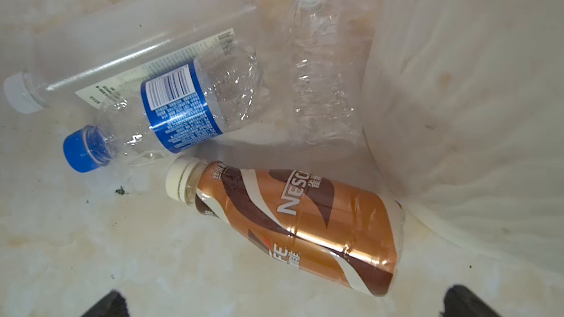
Operator: If the arm reached for the image centre instead of the white cap at (22, 101), which way would it be off from the white cap at (22, 101), left or right?
Robot: right
Operator: If the brown-labelled bottle at (325, 226) is dragged toward the white cap at (22, 101), which side of the brown-labelled bottle at (325, 226) leads, left or right?
Robot: left
Operator: To slide the brown-labelled bottle at (325, 226) until it touches the blue-capped bottle at (199, 101), which way, right or left, must the brown-labelled bottle at (325, 226) be pushed as seen in the image?
Robot: left
Operator: If this image were spun half a turn, would the gripper appear right of the blue-capped bottle at (199, 101)?
Robot: no
